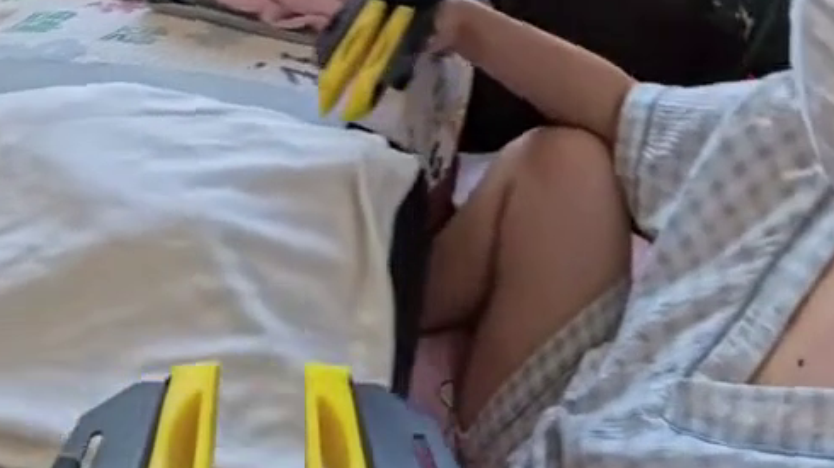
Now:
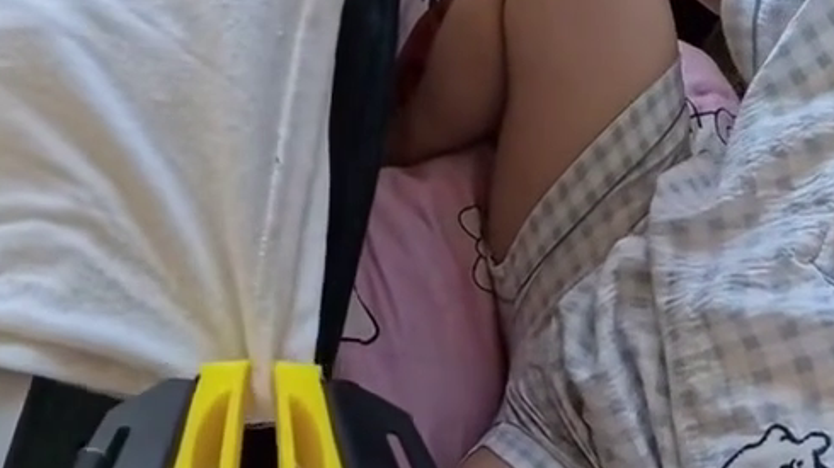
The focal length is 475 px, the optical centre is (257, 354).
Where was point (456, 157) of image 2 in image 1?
[436, 337]
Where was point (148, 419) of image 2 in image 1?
moved
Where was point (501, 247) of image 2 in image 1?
[469, 417]
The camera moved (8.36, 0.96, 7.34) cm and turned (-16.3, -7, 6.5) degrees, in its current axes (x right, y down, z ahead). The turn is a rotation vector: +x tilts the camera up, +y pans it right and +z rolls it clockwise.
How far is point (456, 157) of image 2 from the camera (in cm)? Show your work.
In image 1: (436, 337)
Lens distortion: too large to triangulate
Depth ≈ 52.6 cm
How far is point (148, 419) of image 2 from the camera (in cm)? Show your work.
In image 1: it moved, so can't triangulate
Depth ≈ 10.0 cm
